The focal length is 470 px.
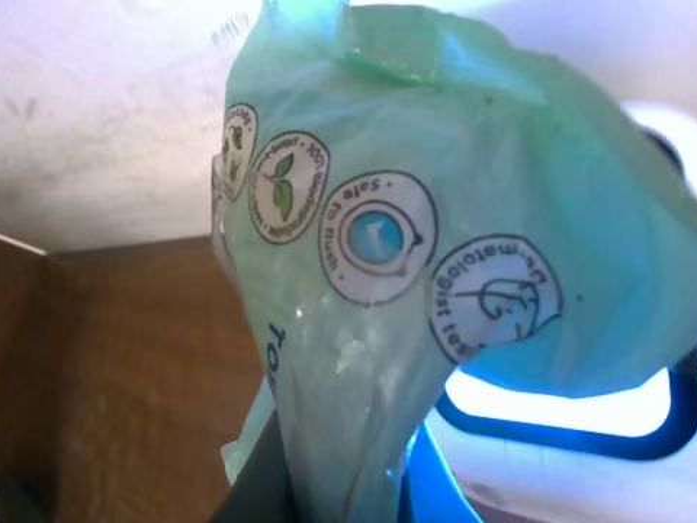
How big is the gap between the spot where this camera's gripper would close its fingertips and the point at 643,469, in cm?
8.1

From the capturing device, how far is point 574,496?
13.1 cm

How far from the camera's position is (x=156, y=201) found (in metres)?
0.41

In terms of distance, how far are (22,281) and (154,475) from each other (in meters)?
0.48

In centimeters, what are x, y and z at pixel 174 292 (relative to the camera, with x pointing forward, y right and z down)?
(43.0, -16.0, 2.9)

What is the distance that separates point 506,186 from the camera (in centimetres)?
6.6

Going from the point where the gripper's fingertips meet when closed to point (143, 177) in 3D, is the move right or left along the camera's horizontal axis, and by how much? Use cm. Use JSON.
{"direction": "left", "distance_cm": 15.9}

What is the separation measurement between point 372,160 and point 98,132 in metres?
0.31

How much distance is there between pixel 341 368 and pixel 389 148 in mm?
31

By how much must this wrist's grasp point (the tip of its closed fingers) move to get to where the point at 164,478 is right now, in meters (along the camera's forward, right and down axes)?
(0.238, -0.129, 0.121)

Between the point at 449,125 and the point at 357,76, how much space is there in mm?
20

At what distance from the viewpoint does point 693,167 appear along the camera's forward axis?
118 millimetres

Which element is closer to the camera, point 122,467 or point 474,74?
point 474,74

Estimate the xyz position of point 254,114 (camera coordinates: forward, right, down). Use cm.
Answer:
(7.9, -1.6, -2.5)

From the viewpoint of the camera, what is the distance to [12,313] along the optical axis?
0.65 m

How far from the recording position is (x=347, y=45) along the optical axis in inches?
3.14

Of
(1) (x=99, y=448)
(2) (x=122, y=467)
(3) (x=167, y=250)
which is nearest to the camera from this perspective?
(2) (x=122, y=467)

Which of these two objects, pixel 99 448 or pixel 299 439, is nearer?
pixel 299 439

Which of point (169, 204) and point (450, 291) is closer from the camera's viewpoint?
point (450, 291)

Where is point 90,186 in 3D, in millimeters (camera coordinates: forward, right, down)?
(414, -231, -67)

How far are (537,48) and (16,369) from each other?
2.329 feet

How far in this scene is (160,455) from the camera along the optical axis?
347 millimetres

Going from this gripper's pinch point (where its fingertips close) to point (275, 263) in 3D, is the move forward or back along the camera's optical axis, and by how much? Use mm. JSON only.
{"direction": "back", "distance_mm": 26}

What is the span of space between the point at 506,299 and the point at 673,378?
82mm

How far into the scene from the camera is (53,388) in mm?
513

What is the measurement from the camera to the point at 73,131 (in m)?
0.32

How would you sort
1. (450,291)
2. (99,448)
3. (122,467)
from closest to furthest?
(450,291)
(122,467)
(99,448)
